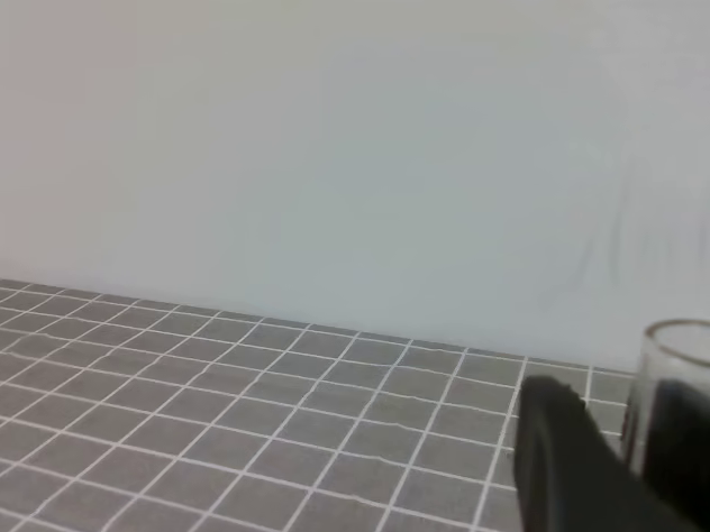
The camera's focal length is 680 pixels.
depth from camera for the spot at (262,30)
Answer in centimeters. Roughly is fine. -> 54 centimeters or so.
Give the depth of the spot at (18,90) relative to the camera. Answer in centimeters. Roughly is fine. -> Roughly 66 centimeters from the viewpoint.
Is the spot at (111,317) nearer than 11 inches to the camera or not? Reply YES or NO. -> NO.
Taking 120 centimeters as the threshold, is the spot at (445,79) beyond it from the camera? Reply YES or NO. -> NO.
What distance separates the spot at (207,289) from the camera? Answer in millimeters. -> 669 millimeters or so.
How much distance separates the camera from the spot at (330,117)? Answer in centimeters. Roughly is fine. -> 55 centimeters from the camera.
